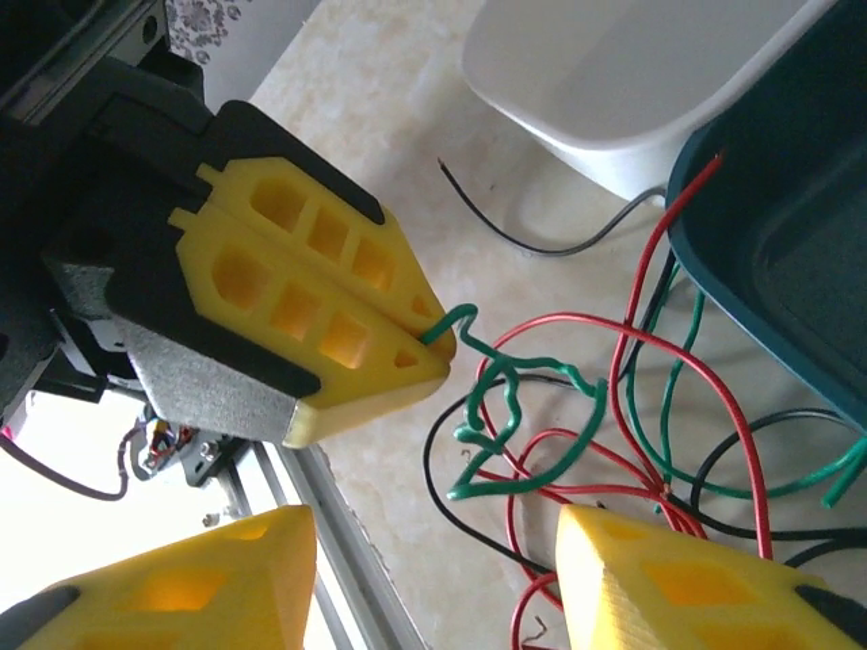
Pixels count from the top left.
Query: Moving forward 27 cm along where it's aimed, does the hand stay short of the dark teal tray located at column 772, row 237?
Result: No
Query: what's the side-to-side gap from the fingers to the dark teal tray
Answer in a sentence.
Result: The sideways correction needed to align the end effector with the dark teal tray is 14.0 cm right.
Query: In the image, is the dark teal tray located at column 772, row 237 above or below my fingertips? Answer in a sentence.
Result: In the image, the dark teal tray located at column 772, row 237 is above the fingertips.
